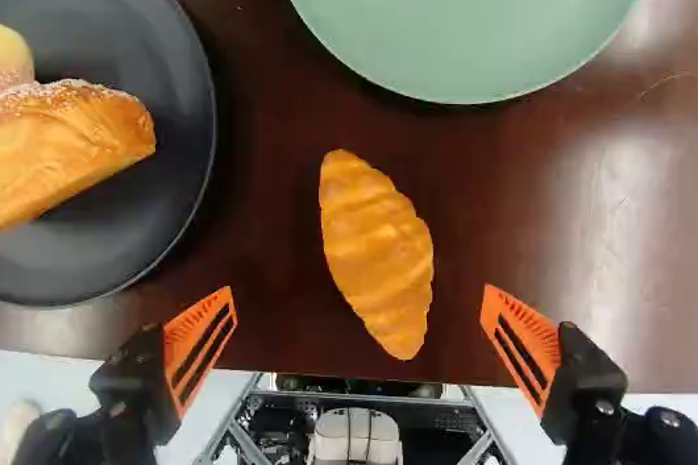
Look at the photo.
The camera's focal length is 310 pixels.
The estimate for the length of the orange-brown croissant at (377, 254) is 12.2 cm.
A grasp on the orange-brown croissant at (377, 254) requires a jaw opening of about 6.7 cm.
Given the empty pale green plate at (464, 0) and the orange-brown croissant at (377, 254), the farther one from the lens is the empty pale green plate.
